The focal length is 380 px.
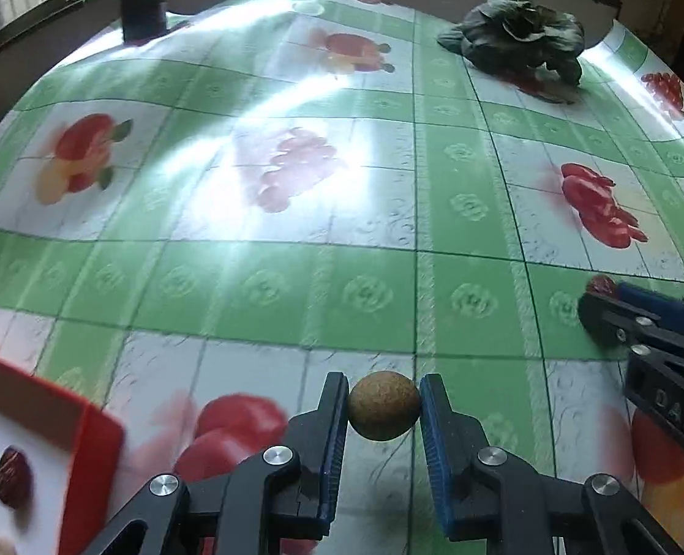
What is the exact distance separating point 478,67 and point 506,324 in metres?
0.335

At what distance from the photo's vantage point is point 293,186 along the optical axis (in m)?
0.231

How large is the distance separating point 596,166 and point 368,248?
22.2 centimetres

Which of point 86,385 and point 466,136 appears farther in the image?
point 466,136

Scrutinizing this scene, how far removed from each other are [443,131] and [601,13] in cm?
128.2

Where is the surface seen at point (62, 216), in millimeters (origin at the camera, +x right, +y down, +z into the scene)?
(-212, -48, 224)

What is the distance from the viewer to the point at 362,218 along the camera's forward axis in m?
0.212

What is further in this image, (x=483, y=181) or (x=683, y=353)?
(x=483, y=181)

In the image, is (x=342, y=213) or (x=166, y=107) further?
(x=166, y=107)

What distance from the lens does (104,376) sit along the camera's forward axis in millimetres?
157

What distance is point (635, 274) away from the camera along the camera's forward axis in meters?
0.187

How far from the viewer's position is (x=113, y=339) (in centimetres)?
17.0

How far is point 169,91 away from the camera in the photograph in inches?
11.18

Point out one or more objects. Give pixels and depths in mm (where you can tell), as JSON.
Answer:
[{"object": "red-rimmed tray", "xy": [92, 448], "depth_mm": 116}, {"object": "red date", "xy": [13, 476]}, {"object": "round brown fruit", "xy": [384, 415], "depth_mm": 107}, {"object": "dark pot", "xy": [144, 17], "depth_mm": 318}]

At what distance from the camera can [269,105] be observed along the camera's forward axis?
29.5cm

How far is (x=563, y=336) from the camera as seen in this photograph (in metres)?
0.163

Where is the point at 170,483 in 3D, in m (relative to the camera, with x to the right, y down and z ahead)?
(-0.039, 0.044, 0.069)

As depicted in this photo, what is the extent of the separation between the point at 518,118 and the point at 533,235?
15.6cm
